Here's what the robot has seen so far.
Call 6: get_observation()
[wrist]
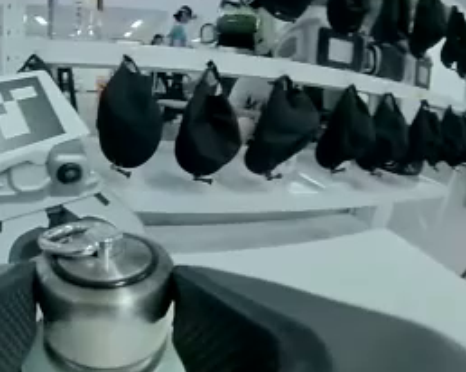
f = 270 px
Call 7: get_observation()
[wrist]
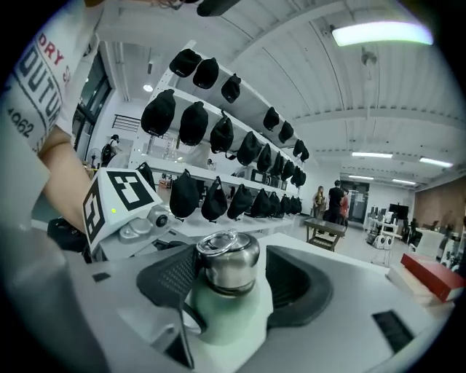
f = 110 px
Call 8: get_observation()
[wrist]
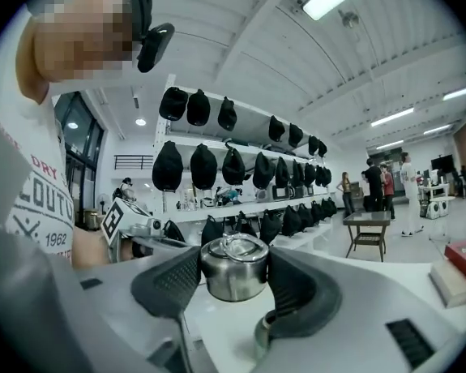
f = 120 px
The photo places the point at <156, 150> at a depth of 57.0 centimeters.
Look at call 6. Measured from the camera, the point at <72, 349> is 8.3 centimeters away.
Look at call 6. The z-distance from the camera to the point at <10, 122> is 12.0 centimeters.
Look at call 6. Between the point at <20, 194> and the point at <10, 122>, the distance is 4.6 centimeters.
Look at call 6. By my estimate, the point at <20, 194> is 12.9 centimeters from the camera.
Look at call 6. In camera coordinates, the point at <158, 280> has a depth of 9.4 centimeters.
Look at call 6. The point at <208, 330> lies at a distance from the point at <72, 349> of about 4.9 centimeters.
